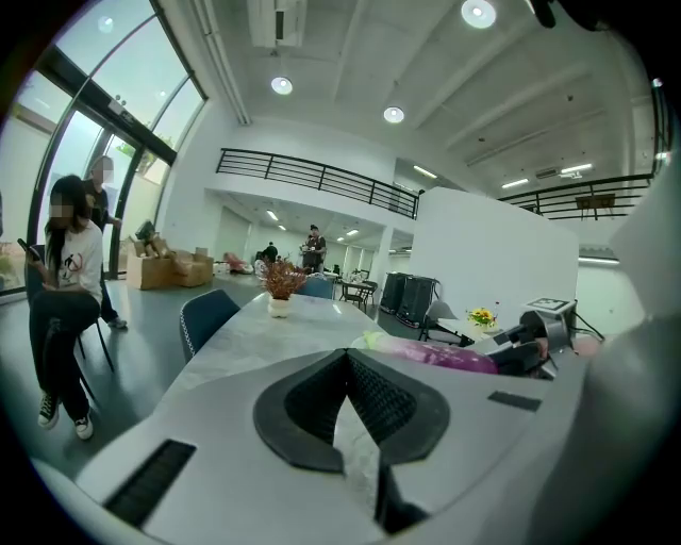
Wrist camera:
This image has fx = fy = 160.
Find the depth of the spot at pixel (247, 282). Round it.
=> 4.7 metres
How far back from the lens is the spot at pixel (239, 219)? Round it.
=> 6.2 metres
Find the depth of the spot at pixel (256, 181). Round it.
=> 3.7 metres
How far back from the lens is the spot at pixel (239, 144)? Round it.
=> 3.5 metres
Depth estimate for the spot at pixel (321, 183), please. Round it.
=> 4.2 metres
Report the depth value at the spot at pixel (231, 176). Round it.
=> 3.5 metres
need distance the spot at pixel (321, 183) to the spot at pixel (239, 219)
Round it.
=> 4.4 metres
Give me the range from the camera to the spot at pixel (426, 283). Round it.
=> 3.1 metres
